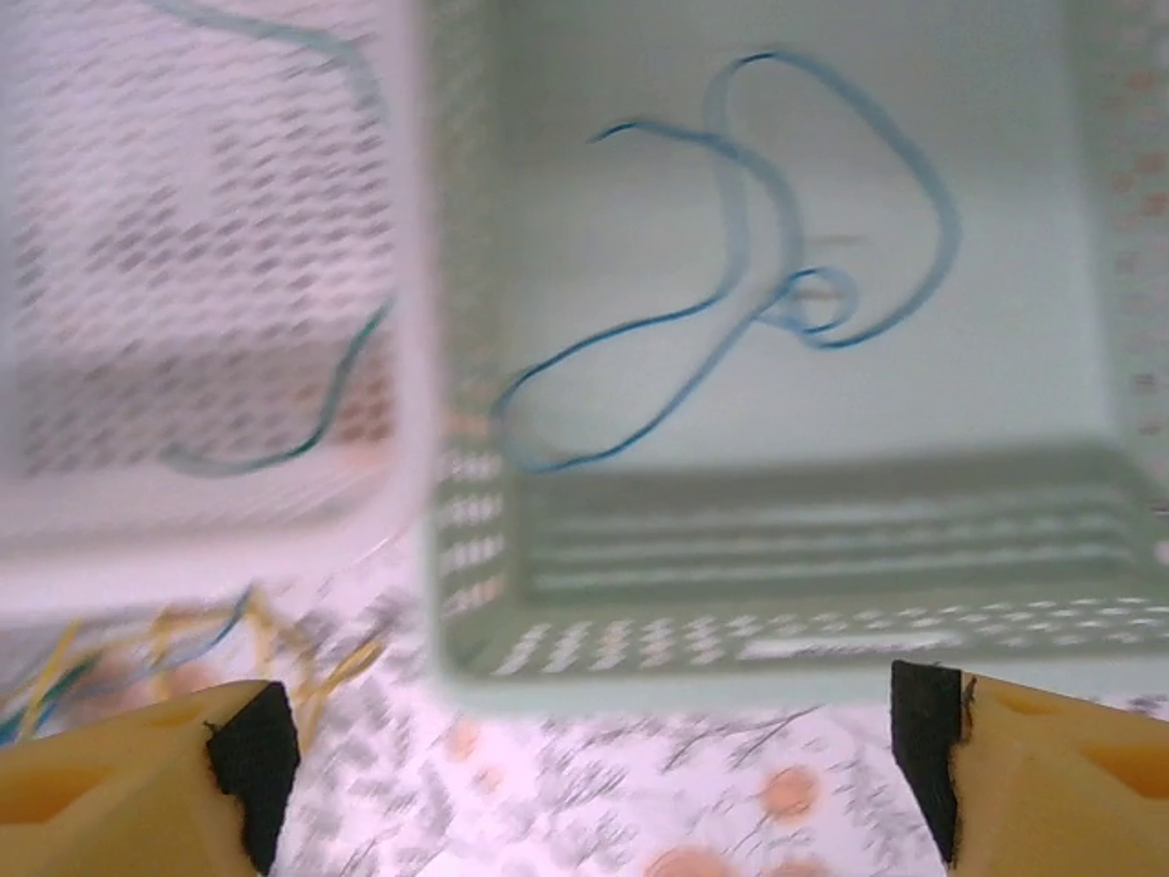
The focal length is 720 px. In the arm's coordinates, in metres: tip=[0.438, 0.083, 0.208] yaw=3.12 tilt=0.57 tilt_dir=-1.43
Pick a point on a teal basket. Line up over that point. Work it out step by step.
Teal basket: at (939, 492)
Going straight down, the gripper lands at: (643, 586)
Offset right in the image ≈ 0.114 m
Offset up in the image ≈ 0.034 m
Image right, in the arm's axes = (cos(yaw), sin(yaw)) = (cos(3.12), sin(3.12)) = (-1.000, 0.022)
Image up, in the arm's axes = (-sin(yaw), cos(yaw)) = (-0.022, -1.000)
Move = offset right × image right + offset up × image up = 0.114 × (-1.000, 0.022) + 0.034 × (-0.022, -1.000) = (-0.115, -0.031) m
New position = tip + move = (0.438, 0.083) + (-0.115, -0.031) = (0.323, 0.052) m
Distance to move = √((-0.115)² + (-0.031)²) = 0.119 m
Lined up to begin with (within 0.02 m)? 0.119 ≥ 0.02, so no
